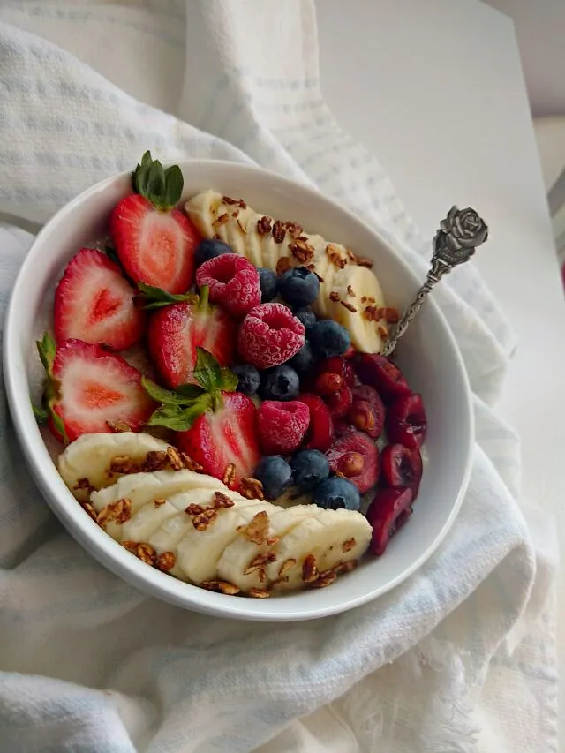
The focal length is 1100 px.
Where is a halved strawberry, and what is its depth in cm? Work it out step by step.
Location: (154, 229)
Opposite edges: (146, 152), (165, 289)
Size in the image = √((165 - 146)² + (289 - 152)²) = 138 px
Real size ≈ 5.2 cm
Depth = focal length × real size / size in the image = 1100 × 5.2 / 138 = 41.4 cm
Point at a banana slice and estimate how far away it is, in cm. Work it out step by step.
Location: (148, 492)
Opposite edges: (94, 506), (217, 479)
Size in the image = √((217 - 94)² + (506 - 479)²) = 126 px
Real size ≈ 4.1 cm
Depth = focal length × real size / size in the image = 1100 × 4.1 / 126 = 35.8 cm
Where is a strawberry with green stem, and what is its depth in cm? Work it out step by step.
Location: (212, 420)
Opposite edges: (187, 385), (249, 475)
Size in the image = √((249 - 187)² + (475 - 385)²) = 109 px
Real size ≈ 3.8 cm
Depth = focal length × real size / size in the image = 1100 × 3.8 / 109 = 38.3 cm
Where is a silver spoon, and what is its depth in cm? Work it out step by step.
Location: (444, 261)
Opposite edges: (382, 355), (474, 210)
Size in the image = √((474 - 382)² + (355 - 210)²) = 172 px
Real size ≈ 6.4 cm
Depth = focal length × real size / size in the image = 1100 × 6.4 / 172 = 40.9 cm
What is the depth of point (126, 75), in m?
0.477
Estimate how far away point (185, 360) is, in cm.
39.0
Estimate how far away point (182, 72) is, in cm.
49.2
